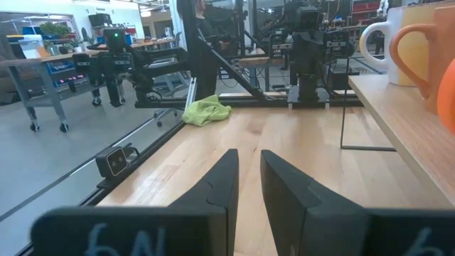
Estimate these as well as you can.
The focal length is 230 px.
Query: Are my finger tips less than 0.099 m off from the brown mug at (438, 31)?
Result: No.
